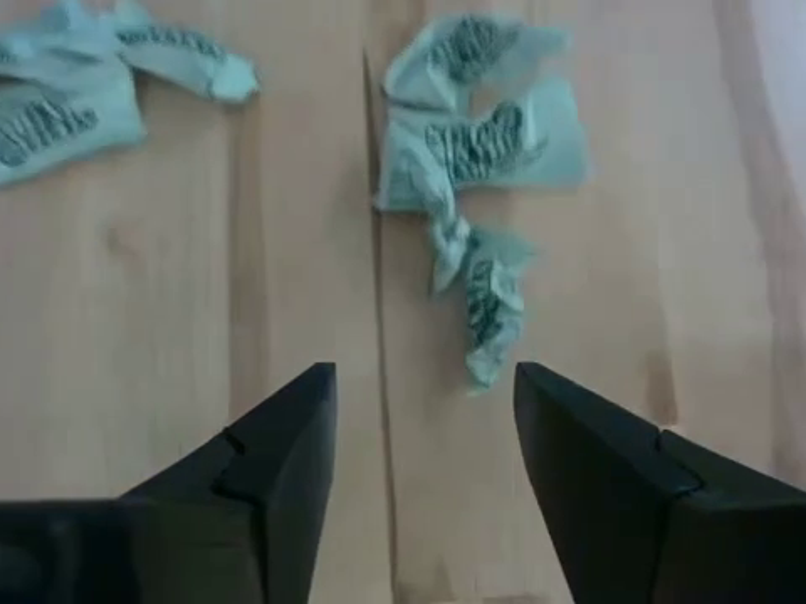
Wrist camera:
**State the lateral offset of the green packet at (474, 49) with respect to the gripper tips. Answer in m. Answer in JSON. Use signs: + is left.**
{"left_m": -0.016}

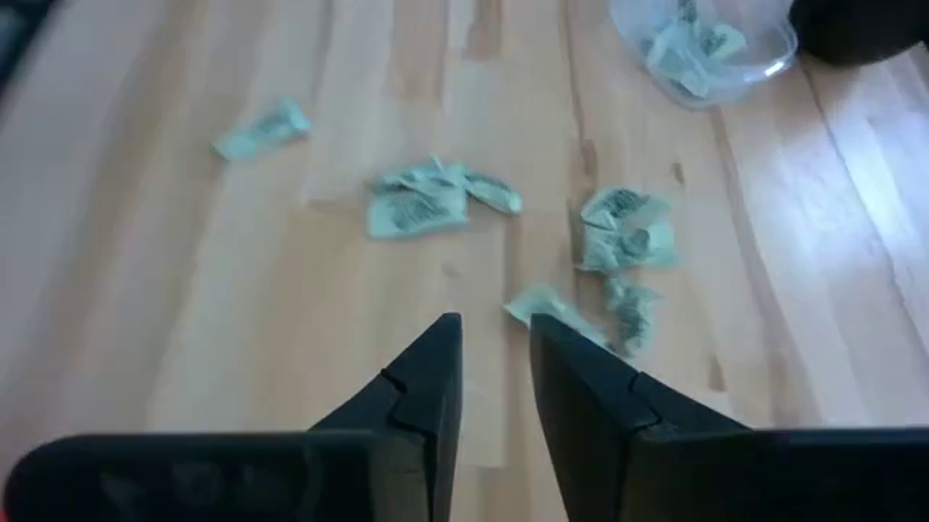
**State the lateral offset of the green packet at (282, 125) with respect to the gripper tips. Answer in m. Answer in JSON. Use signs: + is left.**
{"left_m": 0.127}

